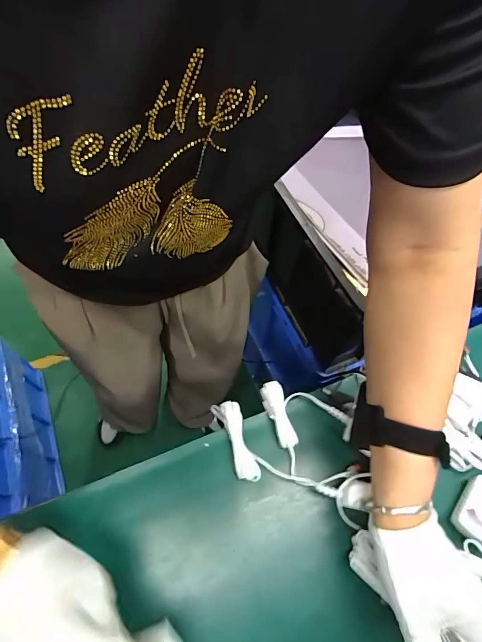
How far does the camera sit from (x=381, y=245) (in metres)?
0.283

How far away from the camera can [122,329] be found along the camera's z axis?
55.3 cm

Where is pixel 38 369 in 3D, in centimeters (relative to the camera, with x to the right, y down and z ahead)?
(-67.6, 16.1, 114.1)

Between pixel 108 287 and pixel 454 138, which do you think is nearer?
pixel 454 138

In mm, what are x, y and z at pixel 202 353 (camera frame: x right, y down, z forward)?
(-83, 71, 739)

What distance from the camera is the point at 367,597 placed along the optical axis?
31.9 centimetres

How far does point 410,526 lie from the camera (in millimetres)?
273

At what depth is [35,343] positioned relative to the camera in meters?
1.055

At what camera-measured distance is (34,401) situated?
108.6 centimetres

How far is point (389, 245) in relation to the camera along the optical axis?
0.276 m

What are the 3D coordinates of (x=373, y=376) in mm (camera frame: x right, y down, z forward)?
(120, 51, 309)

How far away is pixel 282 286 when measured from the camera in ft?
2.246

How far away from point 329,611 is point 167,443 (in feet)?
2.817

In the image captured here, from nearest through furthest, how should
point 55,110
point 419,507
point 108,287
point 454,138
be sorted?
point 55,110 → point 454,138 → point 419,507 → point 108,287

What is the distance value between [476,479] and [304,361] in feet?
1.158

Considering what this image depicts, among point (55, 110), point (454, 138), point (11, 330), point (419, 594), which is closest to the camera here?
point (55, 110)

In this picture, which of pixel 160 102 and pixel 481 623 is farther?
pixel 481 623

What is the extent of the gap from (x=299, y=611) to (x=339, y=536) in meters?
0.075

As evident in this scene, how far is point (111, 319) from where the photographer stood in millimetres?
528

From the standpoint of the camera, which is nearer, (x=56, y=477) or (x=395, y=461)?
(x=395, y=461)

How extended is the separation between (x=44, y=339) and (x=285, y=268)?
2.629ft

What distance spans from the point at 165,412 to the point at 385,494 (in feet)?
3.096

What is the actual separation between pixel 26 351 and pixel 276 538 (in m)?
1.051
